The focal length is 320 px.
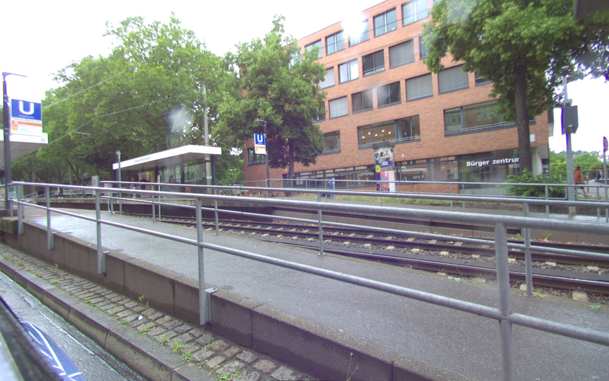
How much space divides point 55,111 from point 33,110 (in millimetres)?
31534

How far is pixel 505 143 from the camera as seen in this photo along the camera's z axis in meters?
23.3

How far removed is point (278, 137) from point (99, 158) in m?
27.1

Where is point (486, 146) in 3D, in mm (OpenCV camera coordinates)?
(14226, -3165, 24106)

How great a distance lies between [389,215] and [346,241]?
2681mm

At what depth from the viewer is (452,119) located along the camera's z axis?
29.1 m

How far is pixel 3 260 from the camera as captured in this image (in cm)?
666

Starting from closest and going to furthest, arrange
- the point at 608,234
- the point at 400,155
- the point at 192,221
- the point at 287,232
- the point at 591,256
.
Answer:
the point at 591,256, the point at 608,234, the point at 287,232, the point at 192,221, the point at 400,155

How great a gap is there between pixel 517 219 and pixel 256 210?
35.3 ft

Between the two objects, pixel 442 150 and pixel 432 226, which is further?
pixel 442 150

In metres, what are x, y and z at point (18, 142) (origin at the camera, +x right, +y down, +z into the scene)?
(-11.05, -1.78, 12.42)

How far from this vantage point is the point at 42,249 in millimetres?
6317

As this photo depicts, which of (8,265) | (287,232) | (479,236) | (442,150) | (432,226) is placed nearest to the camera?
(8,265)

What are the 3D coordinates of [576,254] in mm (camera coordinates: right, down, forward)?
(6129, 1407, 7001)

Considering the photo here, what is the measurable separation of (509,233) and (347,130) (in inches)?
929

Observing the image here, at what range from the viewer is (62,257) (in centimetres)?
548

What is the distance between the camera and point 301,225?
43.7ft

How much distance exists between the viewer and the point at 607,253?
22.5 ft

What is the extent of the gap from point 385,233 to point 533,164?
946 cm

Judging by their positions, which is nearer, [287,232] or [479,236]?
[479,236]

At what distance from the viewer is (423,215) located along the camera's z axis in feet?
34.2

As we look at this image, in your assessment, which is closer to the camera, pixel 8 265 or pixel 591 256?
pixel 8 265

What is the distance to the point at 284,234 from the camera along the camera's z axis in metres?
10.8
